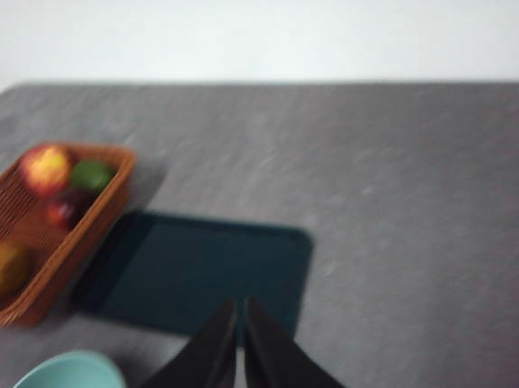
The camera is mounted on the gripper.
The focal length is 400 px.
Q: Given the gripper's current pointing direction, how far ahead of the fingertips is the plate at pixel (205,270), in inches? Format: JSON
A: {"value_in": 12.6}
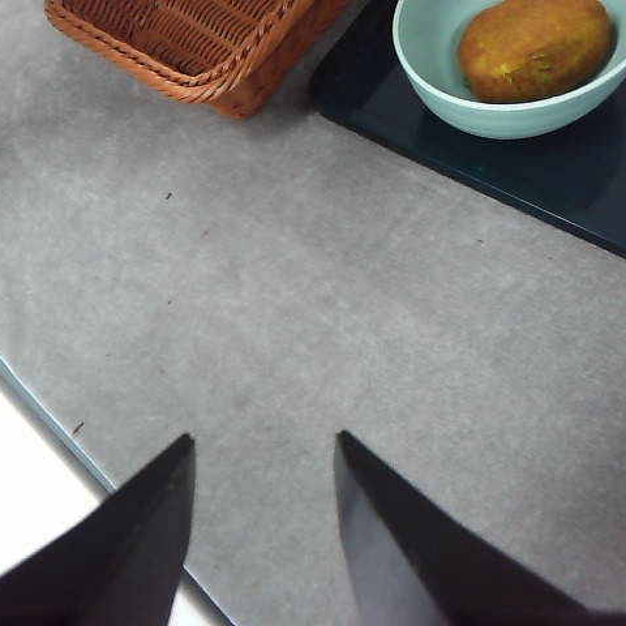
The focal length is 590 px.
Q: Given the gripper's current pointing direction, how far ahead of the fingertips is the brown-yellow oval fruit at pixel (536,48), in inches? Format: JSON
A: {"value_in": 8.4}
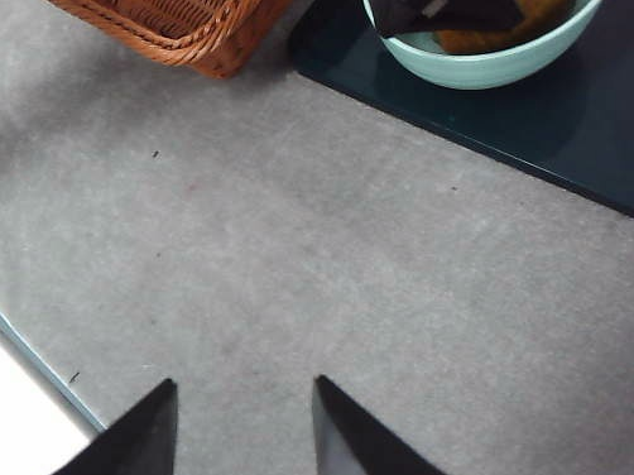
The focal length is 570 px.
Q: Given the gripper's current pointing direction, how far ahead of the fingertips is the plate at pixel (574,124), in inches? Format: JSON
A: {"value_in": 7.9}
